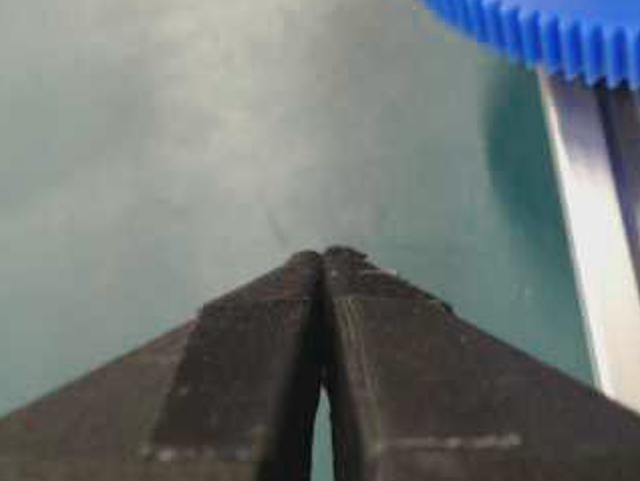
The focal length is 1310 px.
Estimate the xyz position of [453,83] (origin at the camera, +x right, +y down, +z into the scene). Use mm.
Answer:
(35, -42, 346)

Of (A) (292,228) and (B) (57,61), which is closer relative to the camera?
(A) (292,228)

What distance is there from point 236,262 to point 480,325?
2.57 inches

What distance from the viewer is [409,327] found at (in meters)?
0.120

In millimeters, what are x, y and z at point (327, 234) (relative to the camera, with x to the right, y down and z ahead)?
(2, -1, 324)

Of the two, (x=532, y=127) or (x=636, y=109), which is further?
(x=532, y=127)

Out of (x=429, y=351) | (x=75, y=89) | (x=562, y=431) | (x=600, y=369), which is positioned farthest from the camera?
(x=75, y=89)

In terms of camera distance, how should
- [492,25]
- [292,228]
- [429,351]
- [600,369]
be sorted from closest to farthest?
[429,351] → [600,369] → [492,25] → [292,228]

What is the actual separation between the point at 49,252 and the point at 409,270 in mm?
97

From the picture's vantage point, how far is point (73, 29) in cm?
40.0

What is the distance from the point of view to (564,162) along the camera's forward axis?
291 mm

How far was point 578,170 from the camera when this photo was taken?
0.288m

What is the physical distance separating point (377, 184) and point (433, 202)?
17mm

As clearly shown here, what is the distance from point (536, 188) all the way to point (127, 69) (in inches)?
5.20

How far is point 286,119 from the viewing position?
0.353m

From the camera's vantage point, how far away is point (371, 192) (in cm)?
32.9

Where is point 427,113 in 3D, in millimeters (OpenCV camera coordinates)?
(28, -33, 341)

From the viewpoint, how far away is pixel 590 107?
0.981ft

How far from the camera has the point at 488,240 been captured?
31.0 cm

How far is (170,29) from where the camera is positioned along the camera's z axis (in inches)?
15.33

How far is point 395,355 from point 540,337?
186 mm

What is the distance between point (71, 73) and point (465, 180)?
131 mm

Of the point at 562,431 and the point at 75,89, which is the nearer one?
the point at 562,431
